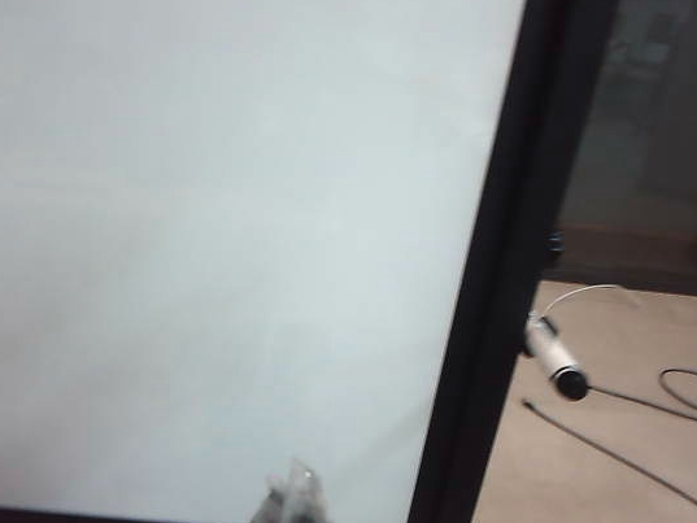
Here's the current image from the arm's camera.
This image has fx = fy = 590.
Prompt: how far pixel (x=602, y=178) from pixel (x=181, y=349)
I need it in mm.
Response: 2341 millimetres.

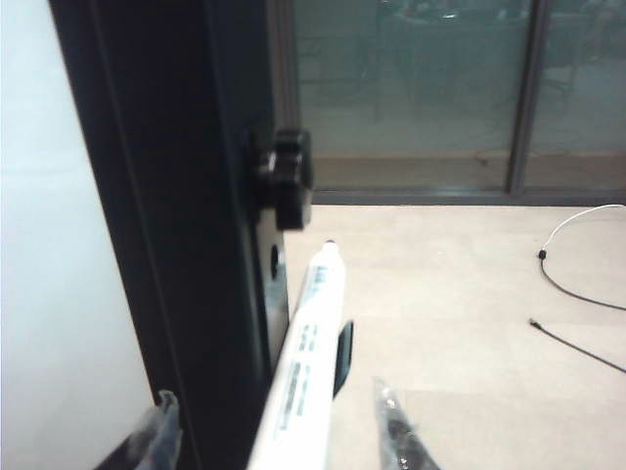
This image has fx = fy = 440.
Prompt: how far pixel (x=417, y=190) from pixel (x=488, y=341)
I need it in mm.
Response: 956 millimetres.

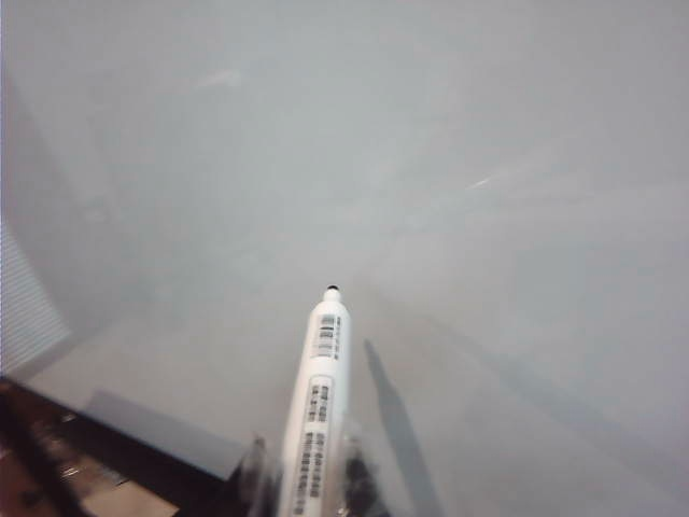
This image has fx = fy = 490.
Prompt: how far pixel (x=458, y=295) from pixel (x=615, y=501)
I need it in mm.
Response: 100 millimetres.

